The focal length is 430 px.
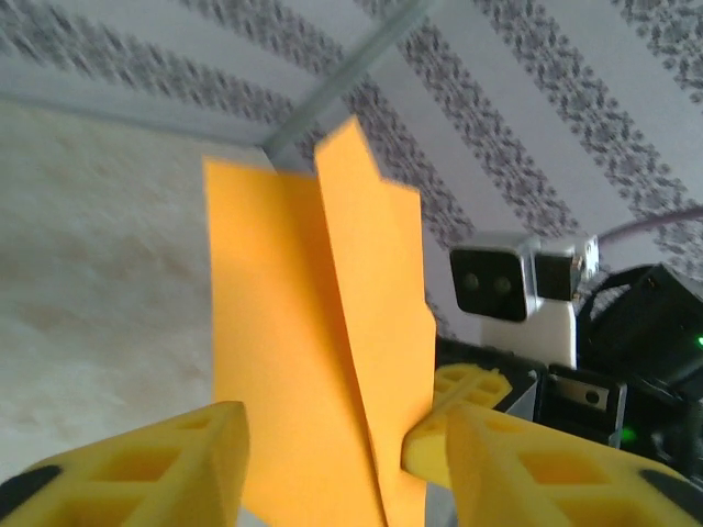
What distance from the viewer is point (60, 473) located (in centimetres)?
6.3

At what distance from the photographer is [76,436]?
33.5 centimetres

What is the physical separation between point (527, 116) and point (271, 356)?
680 mm

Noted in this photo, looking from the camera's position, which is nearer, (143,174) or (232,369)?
(232,369)

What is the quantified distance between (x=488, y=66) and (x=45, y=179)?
2.107 feet

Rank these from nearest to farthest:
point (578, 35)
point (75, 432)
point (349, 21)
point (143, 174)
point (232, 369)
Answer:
1. point (232, 369)
2. point (75, 432)
3. point (143, 174)
4. point (578, 35)
5. point (349, 21)

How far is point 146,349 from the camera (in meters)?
0.422

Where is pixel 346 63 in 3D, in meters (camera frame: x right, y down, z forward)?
(0.004, -0.371, 0.783)

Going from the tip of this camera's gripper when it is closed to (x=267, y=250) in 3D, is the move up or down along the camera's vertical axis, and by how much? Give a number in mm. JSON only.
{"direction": "up", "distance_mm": 39}

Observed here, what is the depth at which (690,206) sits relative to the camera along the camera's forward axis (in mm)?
594

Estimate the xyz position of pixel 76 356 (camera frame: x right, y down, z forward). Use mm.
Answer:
(-230, 77, 368)

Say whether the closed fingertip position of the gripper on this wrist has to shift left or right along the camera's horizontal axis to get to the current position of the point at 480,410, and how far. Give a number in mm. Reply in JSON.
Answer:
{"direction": "right", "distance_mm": 27}

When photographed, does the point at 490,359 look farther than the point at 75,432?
No

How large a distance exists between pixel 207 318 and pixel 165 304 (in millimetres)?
52

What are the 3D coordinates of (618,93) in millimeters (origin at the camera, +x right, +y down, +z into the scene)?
(397, -251, 618)

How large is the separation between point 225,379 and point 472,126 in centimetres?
69.5

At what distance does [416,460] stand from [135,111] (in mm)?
617

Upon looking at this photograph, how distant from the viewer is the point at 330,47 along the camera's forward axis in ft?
2.411

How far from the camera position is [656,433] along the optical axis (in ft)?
0.854

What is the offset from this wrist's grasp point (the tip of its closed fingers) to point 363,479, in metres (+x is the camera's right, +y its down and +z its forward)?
(0.006, 0.045, 0.067)

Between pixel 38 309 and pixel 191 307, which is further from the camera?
pixel 191 307

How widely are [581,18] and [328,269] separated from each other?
27.62 inches

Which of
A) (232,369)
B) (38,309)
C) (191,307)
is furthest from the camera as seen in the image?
(191,307)

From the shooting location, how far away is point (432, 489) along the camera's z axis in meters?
0.650

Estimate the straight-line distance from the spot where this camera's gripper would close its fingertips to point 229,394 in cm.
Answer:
4.8

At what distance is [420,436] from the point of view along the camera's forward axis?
0.173 meters

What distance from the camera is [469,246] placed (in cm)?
22.6
